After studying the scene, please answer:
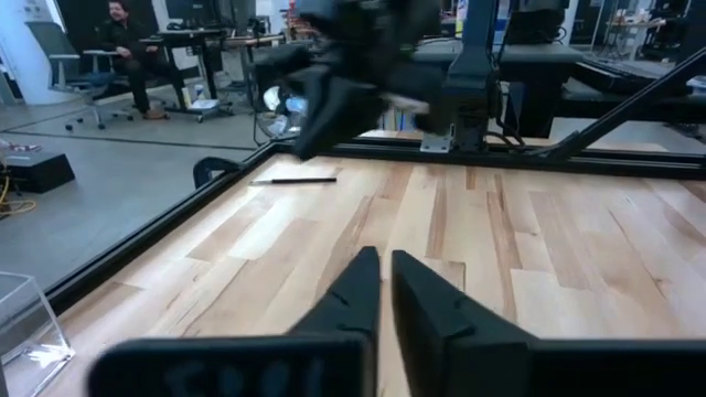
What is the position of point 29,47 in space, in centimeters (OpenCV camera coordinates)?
(-345.7, -162.6, 374.4)

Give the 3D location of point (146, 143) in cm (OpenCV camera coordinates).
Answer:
(-200.3, -55.2, 338.1)

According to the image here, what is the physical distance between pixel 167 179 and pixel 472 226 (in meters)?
2.709

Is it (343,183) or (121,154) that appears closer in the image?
(343,183)

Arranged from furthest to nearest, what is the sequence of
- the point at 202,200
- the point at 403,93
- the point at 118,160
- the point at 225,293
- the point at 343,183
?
the point at 118,160 → the point at 343,183 → the point at 202,200 → the point at 225,293 → the point at 403,93

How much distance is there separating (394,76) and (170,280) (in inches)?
11.77

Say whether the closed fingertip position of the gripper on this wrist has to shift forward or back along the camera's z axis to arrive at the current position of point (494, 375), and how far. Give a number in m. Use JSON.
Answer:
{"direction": "back", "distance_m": 0.064}

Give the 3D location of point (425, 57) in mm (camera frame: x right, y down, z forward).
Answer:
(168, -351, 869)

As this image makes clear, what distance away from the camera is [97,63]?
3692 millimetres

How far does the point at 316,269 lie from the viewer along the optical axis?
37.7 centimetres

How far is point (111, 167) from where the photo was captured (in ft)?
9.473

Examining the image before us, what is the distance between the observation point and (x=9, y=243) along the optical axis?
6.345ft

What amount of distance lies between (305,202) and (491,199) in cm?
26.5

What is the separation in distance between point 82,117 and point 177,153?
197.3cm

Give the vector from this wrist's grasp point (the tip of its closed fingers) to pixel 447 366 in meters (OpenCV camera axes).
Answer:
(0.006, 0.009, -0.048)

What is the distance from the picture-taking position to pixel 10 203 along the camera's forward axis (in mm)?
2357

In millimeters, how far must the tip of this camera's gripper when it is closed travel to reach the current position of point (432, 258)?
289

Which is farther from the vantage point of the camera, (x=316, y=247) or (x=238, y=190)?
(x=238, y=190)

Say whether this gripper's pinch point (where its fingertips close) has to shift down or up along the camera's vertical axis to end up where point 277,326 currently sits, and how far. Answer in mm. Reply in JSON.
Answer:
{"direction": "down", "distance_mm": 89}

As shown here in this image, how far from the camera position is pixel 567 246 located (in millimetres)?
396

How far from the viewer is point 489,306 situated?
1.055ft

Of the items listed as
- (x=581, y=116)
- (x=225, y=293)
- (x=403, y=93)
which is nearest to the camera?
(x=403, y=93)

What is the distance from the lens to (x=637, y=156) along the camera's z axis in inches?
22.96

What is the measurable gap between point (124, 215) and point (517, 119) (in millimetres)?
2270

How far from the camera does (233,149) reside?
10.389 ft

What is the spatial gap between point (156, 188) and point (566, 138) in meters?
2.623

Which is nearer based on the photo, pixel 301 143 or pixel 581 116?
pixel 301 143
